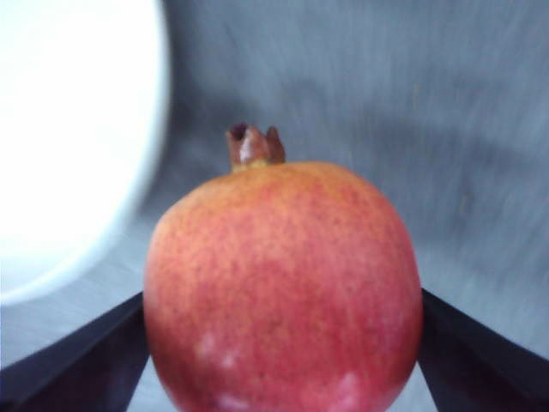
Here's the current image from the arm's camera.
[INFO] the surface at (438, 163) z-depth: 15.5 centimetres
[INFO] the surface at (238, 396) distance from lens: 7.5 centimetres
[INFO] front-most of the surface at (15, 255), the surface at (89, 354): The surface at (89, 354)
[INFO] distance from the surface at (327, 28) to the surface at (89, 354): 13.4 centimetres
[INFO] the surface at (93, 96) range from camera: 16.2 centimetres
